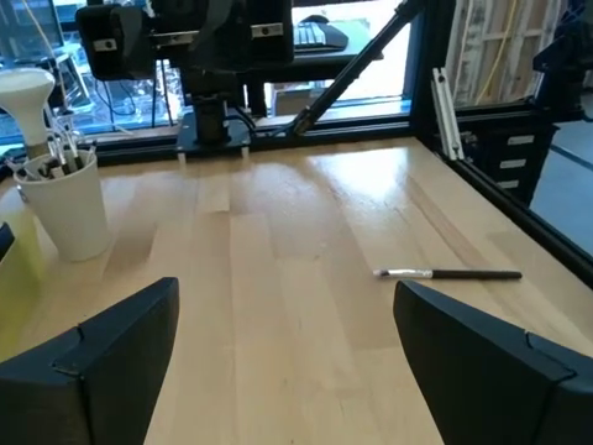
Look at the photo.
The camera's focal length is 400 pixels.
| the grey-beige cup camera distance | 409mm |
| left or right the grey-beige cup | Left |
